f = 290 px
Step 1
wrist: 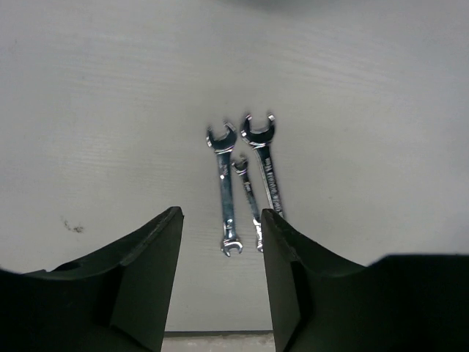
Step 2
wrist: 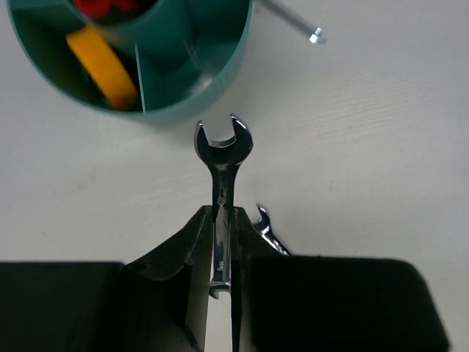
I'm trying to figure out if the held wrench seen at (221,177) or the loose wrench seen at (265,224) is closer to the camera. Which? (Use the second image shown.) The held wrench.
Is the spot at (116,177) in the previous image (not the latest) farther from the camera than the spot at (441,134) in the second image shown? Nope.
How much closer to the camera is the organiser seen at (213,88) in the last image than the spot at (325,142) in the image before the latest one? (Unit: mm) 61 millimeters.
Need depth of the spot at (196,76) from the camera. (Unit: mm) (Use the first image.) 208 millimeters.
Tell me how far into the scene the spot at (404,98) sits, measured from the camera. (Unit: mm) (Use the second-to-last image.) 241 millimeters.
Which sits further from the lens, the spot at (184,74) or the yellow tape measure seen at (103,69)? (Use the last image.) The spot at (184,74).
